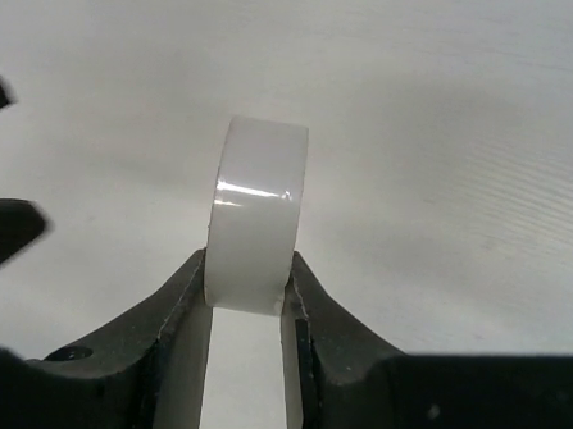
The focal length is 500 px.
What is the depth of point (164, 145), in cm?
38.1
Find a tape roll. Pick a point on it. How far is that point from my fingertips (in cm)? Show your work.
Where the fingertips would meet: pixel (248, 263), depth ≈ 14.9 cm
Tape roll: pixel (259, 187), depth ≈ 11.4 cm
Forward = object depth - fingertip depth = 11.4 - 14.9 = -3.5 cm
Right of the fingertips ≈ 0.4 cm
Down from the fingertips ≈ -2.1 cm
Total distance = √(forward² + right² + down²) = √((-3.5)² + 0.4² + (-2.1)²) = 4.1 cm
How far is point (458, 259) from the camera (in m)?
0.275
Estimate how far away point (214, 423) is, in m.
0.337
